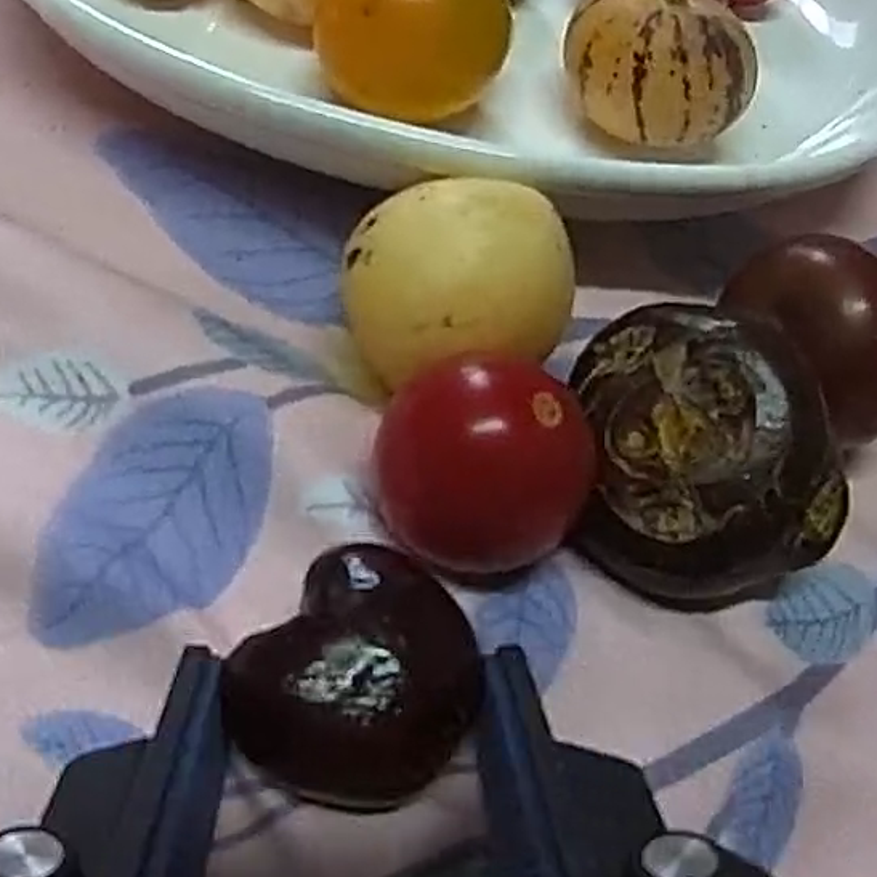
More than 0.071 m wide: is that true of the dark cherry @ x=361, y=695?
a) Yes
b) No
b
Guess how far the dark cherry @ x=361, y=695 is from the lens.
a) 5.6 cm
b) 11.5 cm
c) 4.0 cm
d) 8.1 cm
b
